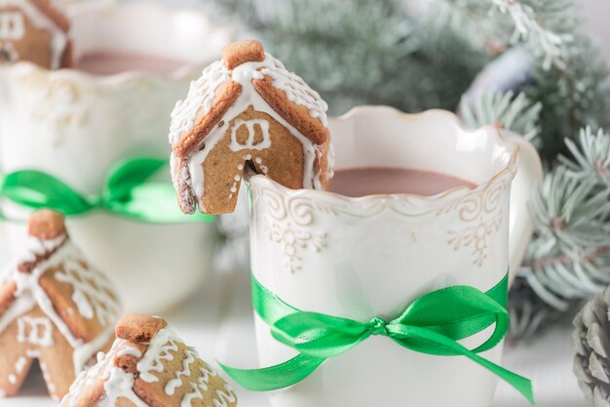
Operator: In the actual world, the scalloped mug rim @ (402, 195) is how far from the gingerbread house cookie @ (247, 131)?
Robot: Estimated: 5.5 centimeters.
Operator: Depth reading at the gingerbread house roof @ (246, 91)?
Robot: It's 45.7 centimeters away.
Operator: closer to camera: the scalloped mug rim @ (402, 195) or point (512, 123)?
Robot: Looks like the scalloped mug rim @ (402, 195).
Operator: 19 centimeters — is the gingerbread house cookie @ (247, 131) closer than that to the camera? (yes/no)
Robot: No
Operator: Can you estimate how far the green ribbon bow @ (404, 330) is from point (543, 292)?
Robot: Somewhere around 11.4 centimeters.
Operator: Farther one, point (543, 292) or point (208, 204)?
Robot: Point (543, 292) is further.
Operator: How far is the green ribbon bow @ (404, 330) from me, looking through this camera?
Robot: 46.7 centimeters or so.
